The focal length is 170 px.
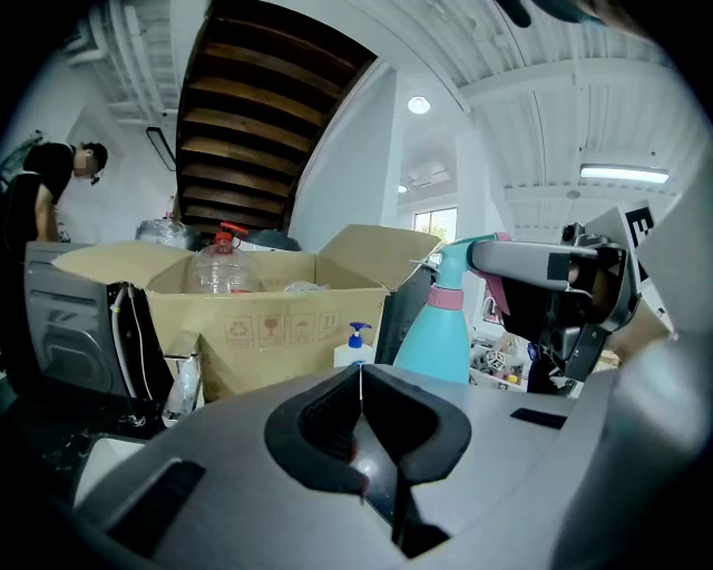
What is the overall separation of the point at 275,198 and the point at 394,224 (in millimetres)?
1634

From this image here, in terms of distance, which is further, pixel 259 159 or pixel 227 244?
pixel 259 159

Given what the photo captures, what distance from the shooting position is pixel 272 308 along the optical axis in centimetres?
28.2

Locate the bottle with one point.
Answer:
(436, 333)

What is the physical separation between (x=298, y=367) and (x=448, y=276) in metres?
0.357

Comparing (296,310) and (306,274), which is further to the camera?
(306,274)

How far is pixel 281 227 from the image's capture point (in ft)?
6.700

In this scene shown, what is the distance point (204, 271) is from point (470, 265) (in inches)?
25.09

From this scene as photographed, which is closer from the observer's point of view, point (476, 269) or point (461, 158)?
point (476, 269)

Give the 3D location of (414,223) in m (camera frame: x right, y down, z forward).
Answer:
(1.434, -1.561, 4.044)

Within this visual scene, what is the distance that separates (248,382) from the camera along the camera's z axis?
29.1 centimetres

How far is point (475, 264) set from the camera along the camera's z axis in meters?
0.119

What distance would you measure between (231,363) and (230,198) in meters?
1.968

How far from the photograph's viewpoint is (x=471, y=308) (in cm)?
108.6

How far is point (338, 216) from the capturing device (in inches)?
41.56

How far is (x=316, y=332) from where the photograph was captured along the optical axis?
0.343 metres

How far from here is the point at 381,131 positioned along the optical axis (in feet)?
2.525

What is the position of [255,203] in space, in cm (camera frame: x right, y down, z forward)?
(-116.5, -91.6, 161.7)
